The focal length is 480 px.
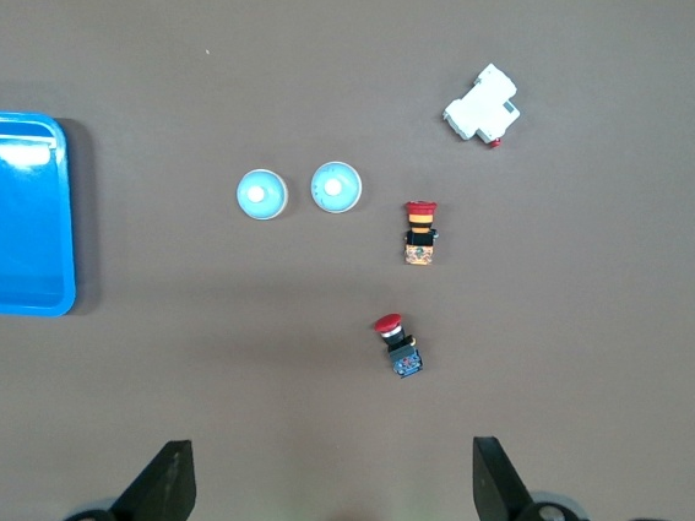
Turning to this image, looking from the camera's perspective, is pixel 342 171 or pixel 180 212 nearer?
pixel 342 171

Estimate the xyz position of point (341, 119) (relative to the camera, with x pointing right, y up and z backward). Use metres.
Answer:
(-0.007, 0.177, -0.601)

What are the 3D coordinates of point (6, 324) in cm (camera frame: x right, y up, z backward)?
(-48.9, -9.2, -69.0)

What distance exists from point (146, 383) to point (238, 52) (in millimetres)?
468

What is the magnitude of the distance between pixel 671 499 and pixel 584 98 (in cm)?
55.6

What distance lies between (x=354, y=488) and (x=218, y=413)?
0.733 feet

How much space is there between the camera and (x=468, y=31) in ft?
1.870

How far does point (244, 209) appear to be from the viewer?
1.958 feet

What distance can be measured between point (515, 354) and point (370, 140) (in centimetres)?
33.9

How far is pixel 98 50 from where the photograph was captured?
0.620 m

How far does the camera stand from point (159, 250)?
65.0cm

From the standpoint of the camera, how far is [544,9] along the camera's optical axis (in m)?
0.558

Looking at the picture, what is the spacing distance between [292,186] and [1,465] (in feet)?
2.031

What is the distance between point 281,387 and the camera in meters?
0.662

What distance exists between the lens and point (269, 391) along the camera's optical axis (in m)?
0.664

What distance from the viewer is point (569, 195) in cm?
58.5

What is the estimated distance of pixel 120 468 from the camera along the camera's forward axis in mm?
707

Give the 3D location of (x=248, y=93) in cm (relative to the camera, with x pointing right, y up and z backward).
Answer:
(-12.5, 21.0, -60.9)

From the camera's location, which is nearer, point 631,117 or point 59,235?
point 631,117

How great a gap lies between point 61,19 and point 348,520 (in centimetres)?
78.0

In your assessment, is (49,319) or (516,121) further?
(49,319)
